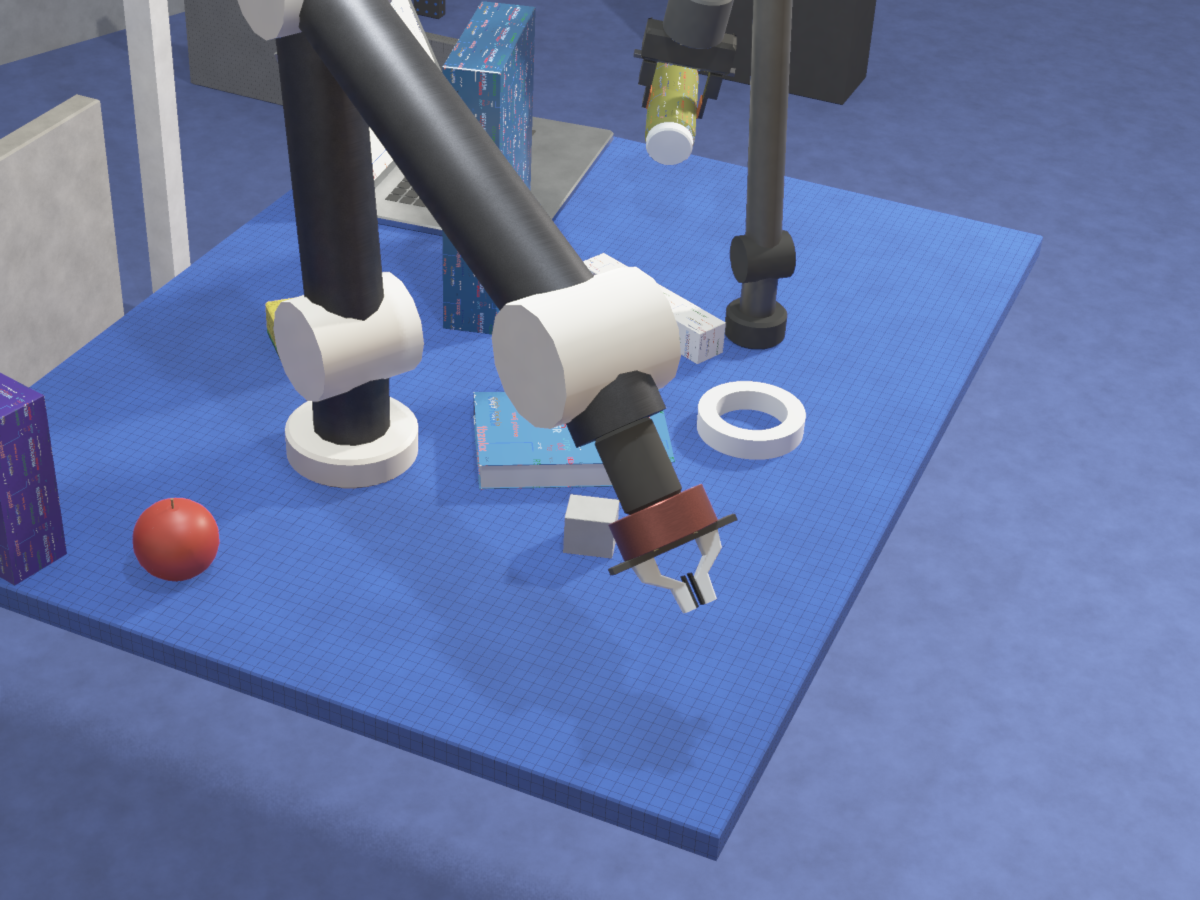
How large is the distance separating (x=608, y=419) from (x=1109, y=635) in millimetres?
1972

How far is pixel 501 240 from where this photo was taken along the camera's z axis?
4.918ft

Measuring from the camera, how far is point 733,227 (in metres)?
2.383

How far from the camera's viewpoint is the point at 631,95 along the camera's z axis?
16.151 ft

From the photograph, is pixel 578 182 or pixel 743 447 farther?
pixel 578 182

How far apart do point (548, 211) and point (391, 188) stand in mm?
205

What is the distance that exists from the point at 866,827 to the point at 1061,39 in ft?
10.584

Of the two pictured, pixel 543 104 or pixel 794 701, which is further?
pixel 543 104

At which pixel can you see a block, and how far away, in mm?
(590, 526), 1795 mm

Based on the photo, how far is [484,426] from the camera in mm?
1938

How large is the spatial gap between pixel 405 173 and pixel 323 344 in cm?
27.3

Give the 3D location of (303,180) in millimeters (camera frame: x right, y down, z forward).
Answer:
(-274, -249, 1749)

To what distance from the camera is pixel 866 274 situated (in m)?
2.298

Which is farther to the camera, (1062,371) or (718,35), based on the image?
(1062,371)

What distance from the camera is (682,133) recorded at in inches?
88.68

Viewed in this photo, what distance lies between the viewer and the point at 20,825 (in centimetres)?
273.1

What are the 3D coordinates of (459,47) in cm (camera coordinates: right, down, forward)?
(-14.9, -42.7, 201.1)

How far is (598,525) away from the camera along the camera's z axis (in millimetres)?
1793
